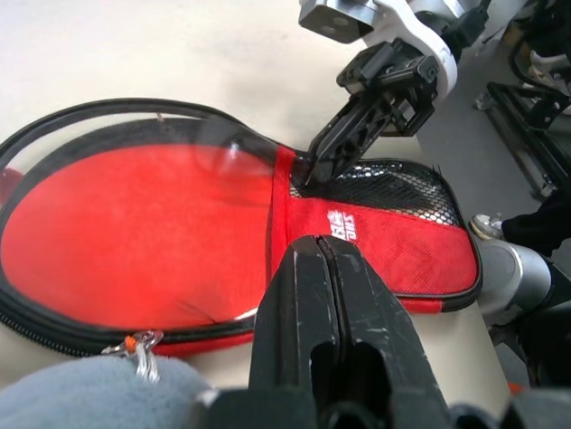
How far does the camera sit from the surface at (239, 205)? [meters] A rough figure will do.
Approximately 0.21m.

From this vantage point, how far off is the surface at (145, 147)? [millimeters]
Depth: 241mm.

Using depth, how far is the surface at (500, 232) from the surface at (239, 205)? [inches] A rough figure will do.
Around 42in.

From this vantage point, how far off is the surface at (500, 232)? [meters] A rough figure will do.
The depth is 1.04m.

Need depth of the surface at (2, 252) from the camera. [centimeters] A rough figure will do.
Approximately 17cm.

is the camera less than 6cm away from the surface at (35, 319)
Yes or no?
No

